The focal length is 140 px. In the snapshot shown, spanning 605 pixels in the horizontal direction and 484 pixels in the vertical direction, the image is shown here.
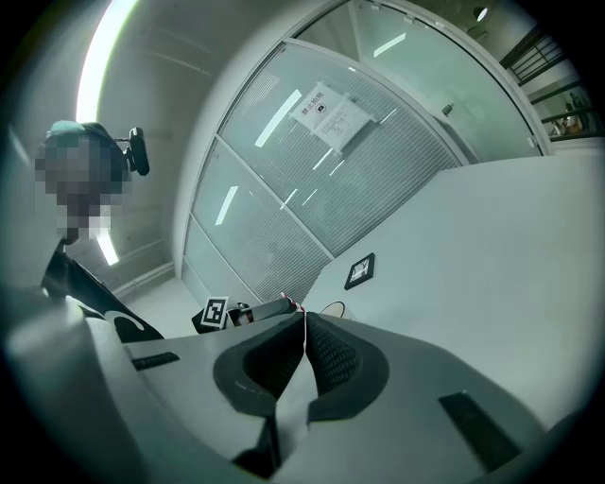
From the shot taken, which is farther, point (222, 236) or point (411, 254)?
point (222, 236)

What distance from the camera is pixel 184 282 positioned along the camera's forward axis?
8.459ft

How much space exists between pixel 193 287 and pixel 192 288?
3.79 inches

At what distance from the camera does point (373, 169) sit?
2.560 ft

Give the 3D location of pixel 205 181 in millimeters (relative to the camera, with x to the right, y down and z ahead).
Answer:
(-1131, -696, 1368)

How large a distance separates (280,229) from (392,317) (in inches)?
41.07

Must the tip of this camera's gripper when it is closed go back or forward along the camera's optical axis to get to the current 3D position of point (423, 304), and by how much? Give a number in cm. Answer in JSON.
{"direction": "forward", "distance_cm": 9.2}

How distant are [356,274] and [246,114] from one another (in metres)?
1.474

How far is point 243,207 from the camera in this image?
4.116 ft

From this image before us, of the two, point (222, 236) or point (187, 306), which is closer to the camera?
point (222, 236)

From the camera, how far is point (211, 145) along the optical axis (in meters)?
1.148

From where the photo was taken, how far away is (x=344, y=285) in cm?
50.1

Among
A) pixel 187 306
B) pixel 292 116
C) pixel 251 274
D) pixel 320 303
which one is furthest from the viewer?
pixel 187 306

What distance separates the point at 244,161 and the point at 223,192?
16.40 inches

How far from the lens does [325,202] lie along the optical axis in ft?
3.168

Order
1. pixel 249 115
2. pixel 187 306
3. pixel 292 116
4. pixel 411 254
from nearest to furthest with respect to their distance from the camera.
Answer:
pixel 411 254 < pixel 292 116 < pixel 249 115 < pixel 187 306

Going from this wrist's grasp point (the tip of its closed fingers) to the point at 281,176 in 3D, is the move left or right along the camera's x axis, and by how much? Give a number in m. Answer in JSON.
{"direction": "left", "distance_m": 0.172}

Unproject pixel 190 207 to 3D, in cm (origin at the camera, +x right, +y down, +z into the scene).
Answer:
(-153.6, -47.7, 159.4)

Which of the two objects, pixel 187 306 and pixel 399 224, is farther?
pixel 187 306

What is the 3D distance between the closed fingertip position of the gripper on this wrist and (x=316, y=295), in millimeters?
614

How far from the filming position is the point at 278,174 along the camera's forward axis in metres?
1.022

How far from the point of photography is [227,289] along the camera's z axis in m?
1.843

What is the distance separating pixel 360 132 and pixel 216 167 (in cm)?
135.4

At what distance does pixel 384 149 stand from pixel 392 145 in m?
0.062

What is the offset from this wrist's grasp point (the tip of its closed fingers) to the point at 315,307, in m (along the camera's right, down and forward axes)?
(0.050, 0.214, 0.451)

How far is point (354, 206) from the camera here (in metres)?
0.900

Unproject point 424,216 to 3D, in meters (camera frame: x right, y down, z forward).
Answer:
(0.432, -0.094, 0.422)
